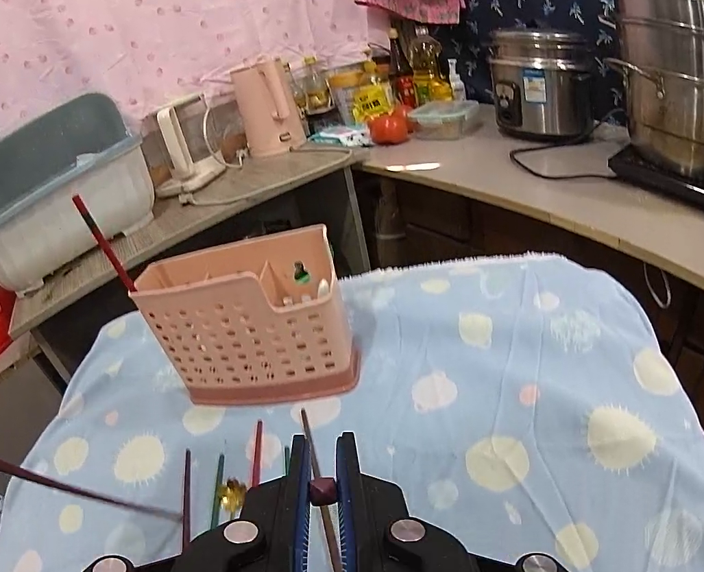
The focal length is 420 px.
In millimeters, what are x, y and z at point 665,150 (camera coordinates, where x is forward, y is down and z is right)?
(553, -251, 532)

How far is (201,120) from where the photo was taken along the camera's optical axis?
0.918 meters

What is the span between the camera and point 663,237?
19.07 inches

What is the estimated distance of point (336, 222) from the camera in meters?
1.075

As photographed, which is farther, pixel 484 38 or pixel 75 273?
pixel 484 38

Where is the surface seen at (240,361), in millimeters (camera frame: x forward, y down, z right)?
(385, 69, -104)

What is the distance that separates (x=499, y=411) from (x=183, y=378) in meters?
0.314

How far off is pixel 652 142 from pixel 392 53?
83.3cm

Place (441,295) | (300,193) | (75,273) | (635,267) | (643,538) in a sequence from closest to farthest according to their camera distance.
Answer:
(643,538), (441,295), (635,267), (75,273), (300,193)

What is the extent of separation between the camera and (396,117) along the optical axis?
0.989 meters

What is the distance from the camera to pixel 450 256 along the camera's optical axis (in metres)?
1.016

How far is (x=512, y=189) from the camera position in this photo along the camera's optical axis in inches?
26.50

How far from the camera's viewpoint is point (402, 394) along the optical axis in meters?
0.383

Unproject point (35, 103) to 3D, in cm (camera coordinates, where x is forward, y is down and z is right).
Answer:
(74.5, -47.4, -73.5)

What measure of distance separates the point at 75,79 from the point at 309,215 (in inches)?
28.34

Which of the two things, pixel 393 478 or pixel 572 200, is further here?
pixel 572 200

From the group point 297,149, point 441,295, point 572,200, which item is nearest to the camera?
point 441,295

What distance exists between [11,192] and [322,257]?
86.1 cm

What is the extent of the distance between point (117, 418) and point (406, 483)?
34.2 centimetres

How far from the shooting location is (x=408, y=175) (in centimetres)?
81.8

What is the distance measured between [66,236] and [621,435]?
2.954 ft

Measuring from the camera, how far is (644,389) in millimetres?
305

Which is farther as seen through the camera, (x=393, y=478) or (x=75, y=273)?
(x=75, y=273)
